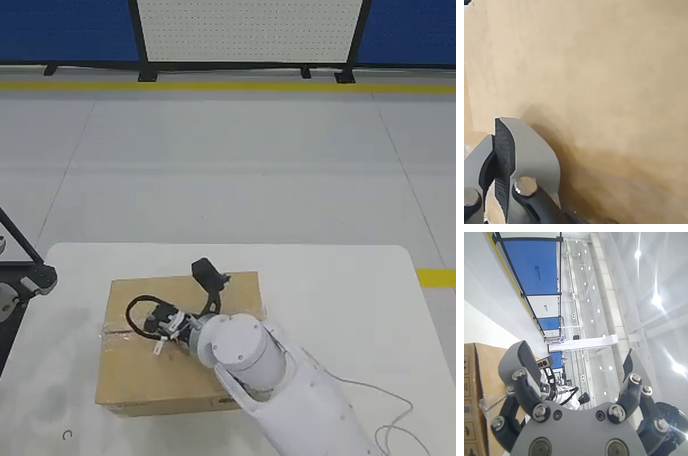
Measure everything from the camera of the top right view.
3D dist the box at [657, 39] to pixel [626, 131]	3 cm
3D dist pixel [467, 199] to pixel [519, 7]	8 cm
3D dist pixel [605, 119] to pixel [671, 50]	3 cm
3D dist pixel [527, 86] to pixel [570, 160]	4 cm
the box at [657, 39] depth value	6 cm
pixel [626, 131] range from camera	7 cm
proximity winner pixel [519, 7] vs pixel [671, 50]	pixel [671, 50]
